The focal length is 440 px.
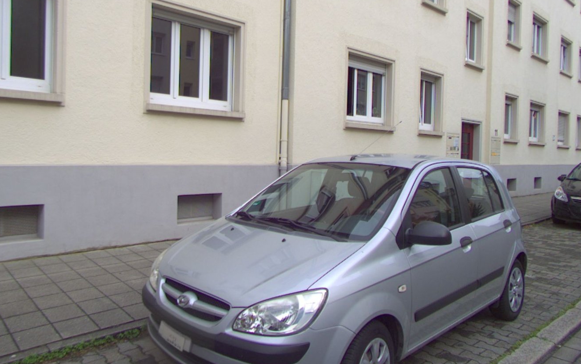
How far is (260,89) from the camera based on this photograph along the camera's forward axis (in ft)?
24.4

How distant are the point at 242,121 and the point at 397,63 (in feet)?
15.1

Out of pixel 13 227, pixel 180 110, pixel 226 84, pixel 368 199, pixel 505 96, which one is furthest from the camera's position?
pixel 505 96

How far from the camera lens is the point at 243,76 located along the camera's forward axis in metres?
7.10

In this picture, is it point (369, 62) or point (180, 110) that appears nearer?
point (180, 110)

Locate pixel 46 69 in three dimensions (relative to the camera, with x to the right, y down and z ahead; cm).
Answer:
(-304, -134, 506)

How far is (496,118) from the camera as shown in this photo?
1434cm

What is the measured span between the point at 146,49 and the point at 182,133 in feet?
4.16

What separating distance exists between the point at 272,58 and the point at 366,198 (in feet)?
13.3

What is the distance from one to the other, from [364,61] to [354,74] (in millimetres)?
411

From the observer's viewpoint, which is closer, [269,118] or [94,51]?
[94,51]

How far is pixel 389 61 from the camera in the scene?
1005cm

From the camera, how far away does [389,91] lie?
10133 mm

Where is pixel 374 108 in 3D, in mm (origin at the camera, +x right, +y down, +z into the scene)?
(1890, -1609, 10195)

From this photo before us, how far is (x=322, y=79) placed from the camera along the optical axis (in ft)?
27.1

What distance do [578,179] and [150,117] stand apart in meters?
9.73

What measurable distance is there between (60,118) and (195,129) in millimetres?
2022

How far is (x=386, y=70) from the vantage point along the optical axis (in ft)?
33.0

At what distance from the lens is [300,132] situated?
7.93 m

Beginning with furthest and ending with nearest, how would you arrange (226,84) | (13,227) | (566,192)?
(566,192) > (226,84) > (13,227)

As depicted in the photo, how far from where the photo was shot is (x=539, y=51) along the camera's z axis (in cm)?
1761

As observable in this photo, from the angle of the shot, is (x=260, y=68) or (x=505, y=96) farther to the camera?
(x=505, y=96)

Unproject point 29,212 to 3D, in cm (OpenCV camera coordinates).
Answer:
(-316, 37, 499)
